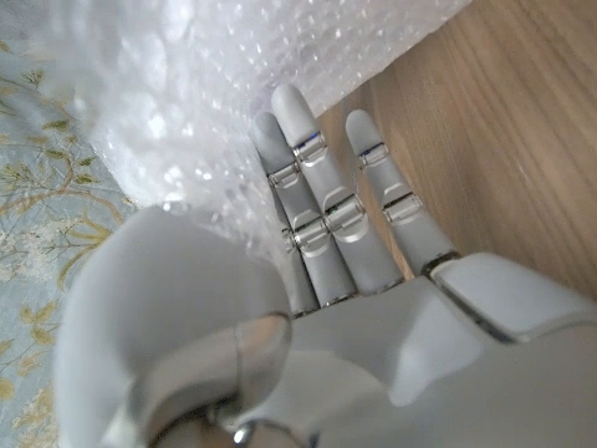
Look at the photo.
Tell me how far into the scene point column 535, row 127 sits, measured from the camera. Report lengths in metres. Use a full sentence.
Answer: The distance between the lens and point column 535, row 127 is 0.150 m.
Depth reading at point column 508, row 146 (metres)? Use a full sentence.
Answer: Seen from the camera, point column 508, row 146 lies at a depth of 0.165 m.
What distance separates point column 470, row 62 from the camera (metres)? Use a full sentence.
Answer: The picture puts point column 470, row 62 at a depth of 0.204 m.
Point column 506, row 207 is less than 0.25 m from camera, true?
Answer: Yep
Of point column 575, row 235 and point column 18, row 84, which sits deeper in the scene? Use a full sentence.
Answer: Of point column 575, row 235 and point column 18, row 84, the more distant from the viewpoint is point column 18, row 84.
